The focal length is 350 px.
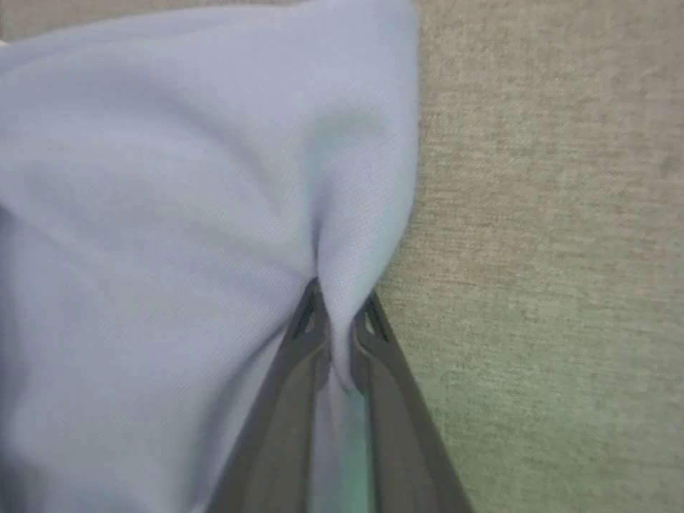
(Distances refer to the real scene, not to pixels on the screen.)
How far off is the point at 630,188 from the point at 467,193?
3.5cm

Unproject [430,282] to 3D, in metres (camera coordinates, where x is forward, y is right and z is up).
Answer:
(0.091, 0.023, -0.007)

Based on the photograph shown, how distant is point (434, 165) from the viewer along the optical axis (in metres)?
0.09

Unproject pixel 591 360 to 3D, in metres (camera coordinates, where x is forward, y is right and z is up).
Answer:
(0.084, 0.059, -0.025)

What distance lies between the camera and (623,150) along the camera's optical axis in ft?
0.26

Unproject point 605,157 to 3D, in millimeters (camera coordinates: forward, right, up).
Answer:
(81, 60, 23)

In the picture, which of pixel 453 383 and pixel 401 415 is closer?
pixel 401 415

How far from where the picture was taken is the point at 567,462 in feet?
0.29

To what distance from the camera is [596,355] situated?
84mm

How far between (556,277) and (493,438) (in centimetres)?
4.4

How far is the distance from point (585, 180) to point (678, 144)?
2.1 centimetres

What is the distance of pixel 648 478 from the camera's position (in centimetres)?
8.4

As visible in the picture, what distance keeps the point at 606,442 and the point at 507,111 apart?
0.272 ft

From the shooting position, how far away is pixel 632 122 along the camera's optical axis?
80 mm

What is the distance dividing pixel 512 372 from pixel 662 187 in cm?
5.4

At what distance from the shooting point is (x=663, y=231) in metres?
0.08

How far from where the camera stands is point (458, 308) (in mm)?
90

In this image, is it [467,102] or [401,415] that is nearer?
[401,415]

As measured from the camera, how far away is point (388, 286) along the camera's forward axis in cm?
9.3
